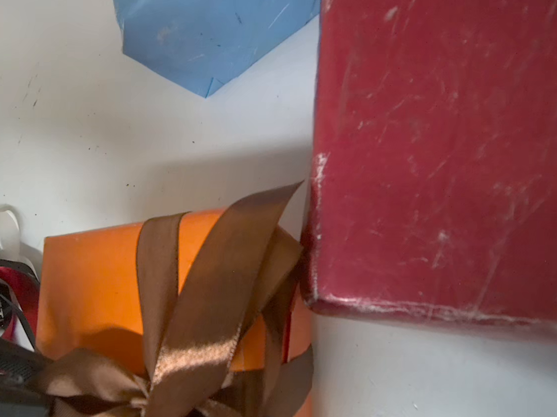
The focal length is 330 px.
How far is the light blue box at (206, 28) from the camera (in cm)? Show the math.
Real size ≈ 10.7 cm
Edges: (120, 28), (300, 28)
Apparent size = 300 - 120 = 180 px
Distance = focal length · real size / apparent size = 330 · 10.7 / 180 = 19.6 cm
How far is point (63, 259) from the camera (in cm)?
17.9
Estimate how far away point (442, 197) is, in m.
0.097
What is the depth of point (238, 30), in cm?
19.7
